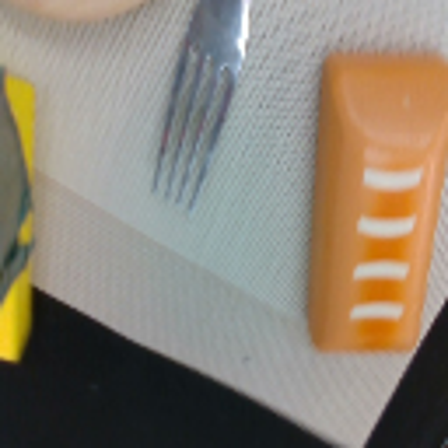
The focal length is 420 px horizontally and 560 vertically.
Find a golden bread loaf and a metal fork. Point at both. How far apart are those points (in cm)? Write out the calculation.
Golden bread loaf: pixel (379, 201), depth ≈ 16.3 cm
Metal fork: pixel (197, 103), depth ≈ 17.4 cm
Difference across the image ≈ 7.6 cm
Depth difference = 17.4 − 16.3 = 1.1 cm
Distance = √(difference across the image² + depth difference²) = √(7.6² + 1.1²) = 7.7 cm
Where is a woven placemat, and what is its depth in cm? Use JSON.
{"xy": [176, 264], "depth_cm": 19.9}
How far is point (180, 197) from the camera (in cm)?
18.8
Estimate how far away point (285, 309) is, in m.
0.21
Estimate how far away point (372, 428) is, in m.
0.24
